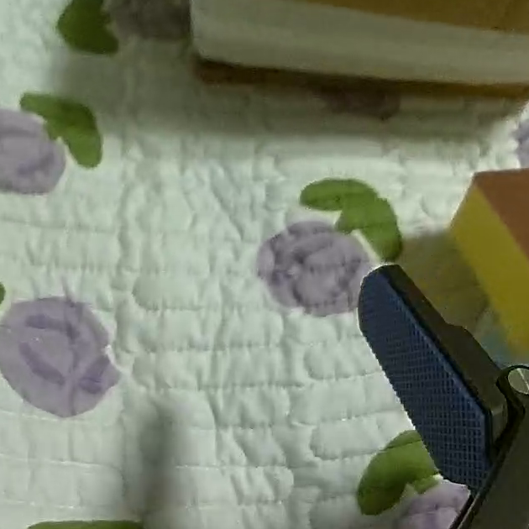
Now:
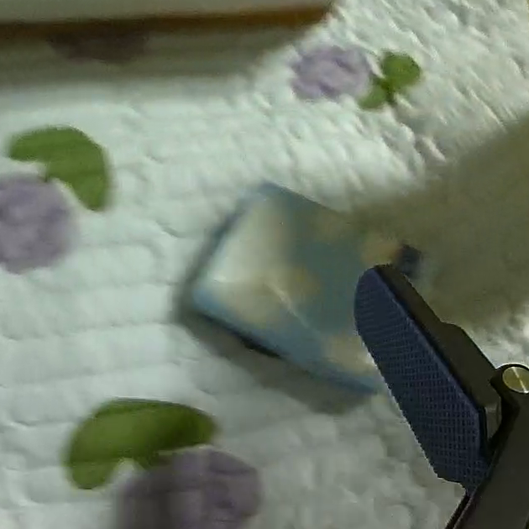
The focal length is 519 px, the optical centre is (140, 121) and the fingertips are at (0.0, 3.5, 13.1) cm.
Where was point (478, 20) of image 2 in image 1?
out of view
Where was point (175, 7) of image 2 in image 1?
[436, 74]
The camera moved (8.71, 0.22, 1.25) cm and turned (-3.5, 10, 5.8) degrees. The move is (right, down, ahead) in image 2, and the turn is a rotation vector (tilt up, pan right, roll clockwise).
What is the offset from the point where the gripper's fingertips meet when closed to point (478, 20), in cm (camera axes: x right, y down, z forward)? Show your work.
Match in image 1: out of view, so can't triangulate
Depth ~ 23.3 cm
Right of the camera ~ 18.2 cm
Down from the camera ~ -5.4 cm
From the fingertips = (right, down, depth) - fingertips = (18.2, -5.4, 23.3) - (0.0, 3.5, 13.1) = (18.2, -8.9, 10.2) cm
Would closing now pinch that exact spot? no
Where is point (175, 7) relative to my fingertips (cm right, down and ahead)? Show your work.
Match in image 1: (436, 74)
Lens distortion: too large to triangulate
Depth ~ 23.5 cm
Right of the camera = (x - centre x) * depth / focal length = (175 - 140) * 23.5 / 519 = 1.6 cm
Down from the camera = (y - centre y) * depth / focal length = (7 - 121) * 23.5 / 519 = -5.2 cm
From the fingertips = (right, down, depth) - fingertips = (1.6, -5.2, 23.5) - (0.0, 3.5, 13.1) = (1.6, -8.7, 10.4) cm
Would closing now pinch that exact spot? no
